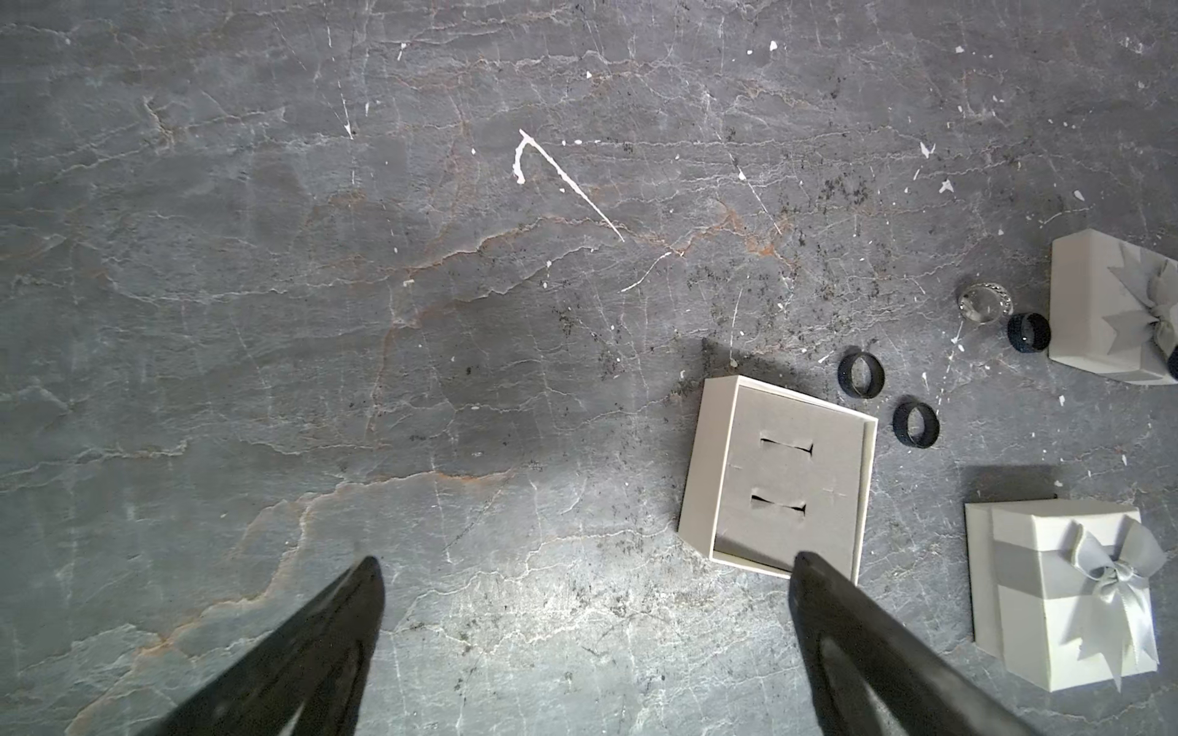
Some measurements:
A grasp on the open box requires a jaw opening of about 7.9 cm.
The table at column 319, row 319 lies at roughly 17.4 cm from the camera.
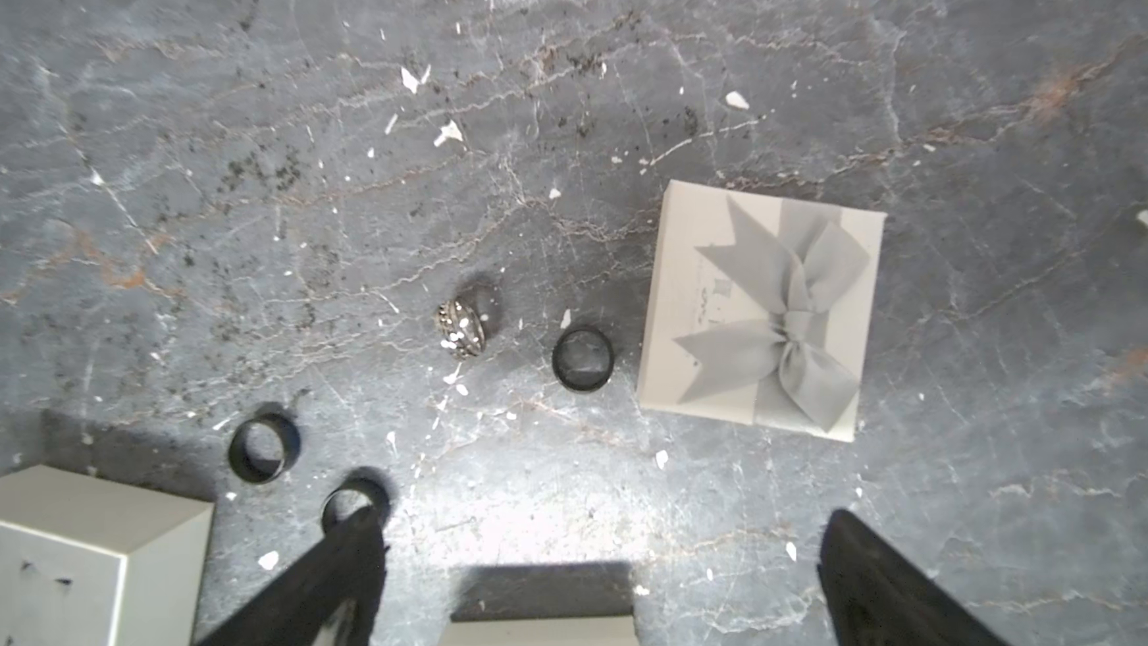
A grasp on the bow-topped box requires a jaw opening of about 7.6 cm.
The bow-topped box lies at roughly 15.2 cm from the camera.
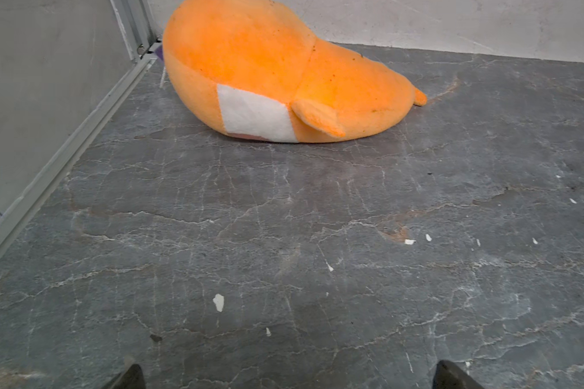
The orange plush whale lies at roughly 19.6 cm from the camera.
